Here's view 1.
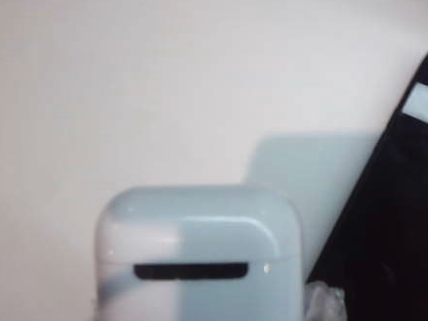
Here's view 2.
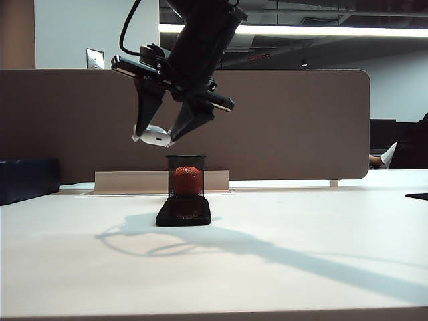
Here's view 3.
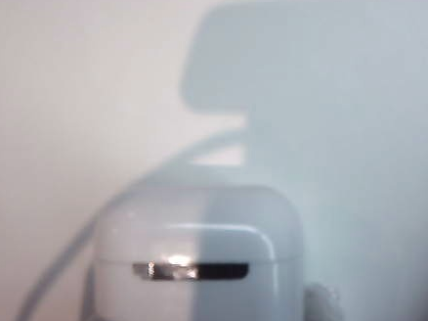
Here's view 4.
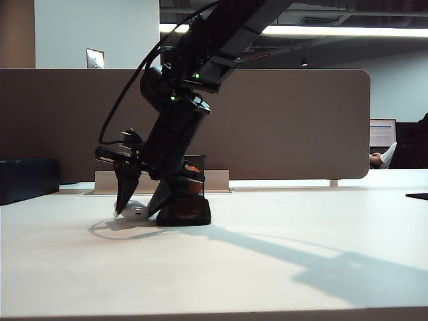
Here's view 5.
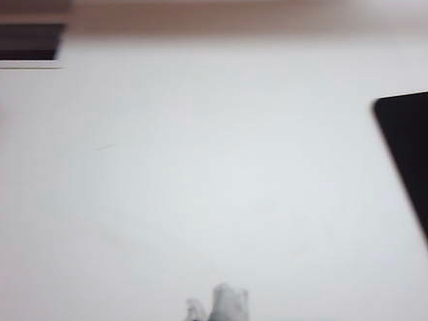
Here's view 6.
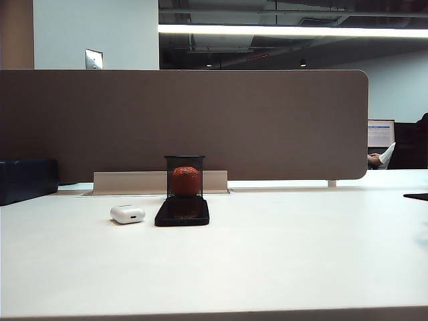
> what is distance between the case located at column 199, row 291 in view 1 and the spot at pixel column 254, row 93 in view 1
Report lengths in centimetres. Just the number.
17.5
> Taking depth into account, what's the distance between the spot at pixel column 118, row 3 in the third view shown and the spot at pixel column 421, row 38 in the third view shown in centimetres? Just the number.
8.3
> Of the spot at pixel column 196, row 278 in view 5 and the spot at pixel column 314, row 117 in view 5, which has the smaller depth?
spot at pixel column 196, row 278 in view 5
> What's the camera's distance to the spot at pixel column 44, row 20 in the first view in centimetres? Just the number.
30.7
